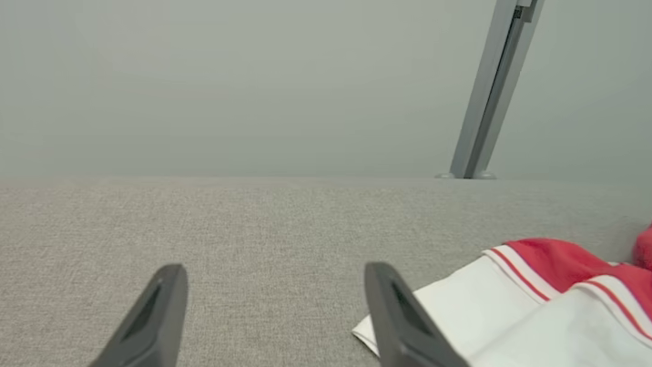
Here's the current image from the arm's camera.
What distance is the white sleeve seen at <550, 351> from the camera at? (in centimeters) 19.7 cm
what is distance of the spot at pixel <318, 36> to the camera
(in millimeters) 638 mm
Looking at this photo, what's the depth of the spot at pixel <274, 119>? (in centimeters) 68.2 cm
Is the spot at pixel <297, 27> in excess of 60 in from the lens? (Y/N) N
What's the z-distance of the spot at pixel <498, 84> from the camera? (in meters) 0.717 m
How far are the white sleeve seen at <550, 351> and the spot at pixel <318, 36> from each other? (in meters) 0.529 m
